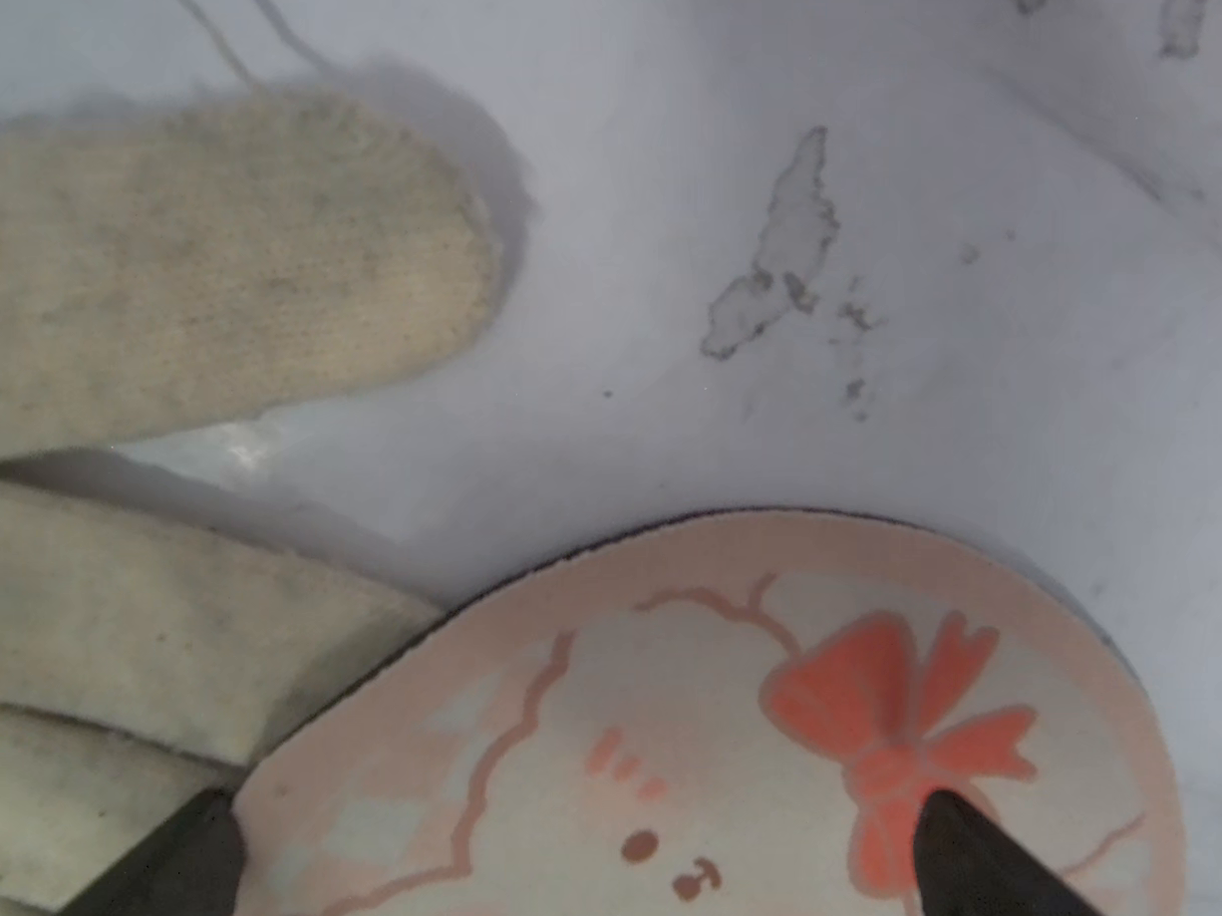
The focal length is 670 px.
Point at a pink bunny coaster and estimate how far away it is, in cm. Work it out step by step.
Position in the image: (578, 845)
Edges: (247, 783), (1173, 783)
Size in the image = 1173 - 247 = 926 px
Actual size ≈ 14.5 cm
Distance = focal length · actual size / size in the image = 670 · 14.5 / 926 = 10.5 cm
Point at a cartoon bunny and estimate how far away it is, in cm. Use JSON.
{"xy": [672, 903], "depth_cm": 10.5}
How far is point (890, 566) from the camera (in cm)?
9.3
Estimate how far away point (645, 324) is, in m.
0.082
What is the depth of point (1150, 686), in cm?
10.8
